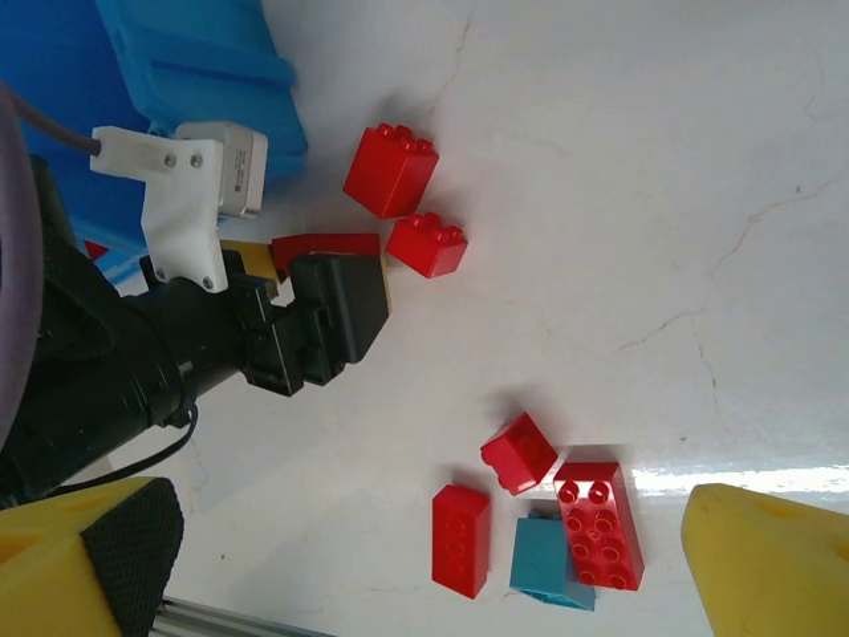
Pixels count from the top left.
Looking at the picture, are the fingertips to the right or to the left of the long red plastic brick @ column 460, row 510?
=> left
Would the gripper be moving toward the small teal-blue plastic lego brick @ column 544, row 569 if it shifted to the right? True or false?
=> true
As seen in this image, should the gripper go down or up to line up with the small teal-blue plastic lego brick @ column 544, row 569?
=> down
